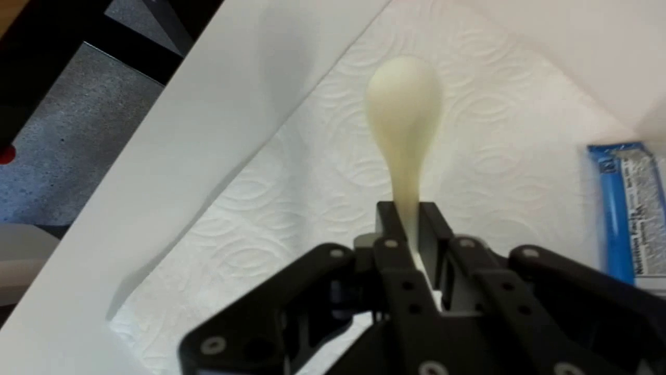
Operator: Point to the spoon. Don't guess: give 'not visible' if it isn't shown.
Robot: column 405, row 99
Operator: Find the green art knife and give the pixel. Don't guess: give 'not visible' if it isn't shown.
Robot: not visible
Operator: Locate the paper towel with one point. Don't guess: give 'not visible' if it isn't shown.
Robot: column 250, row 260
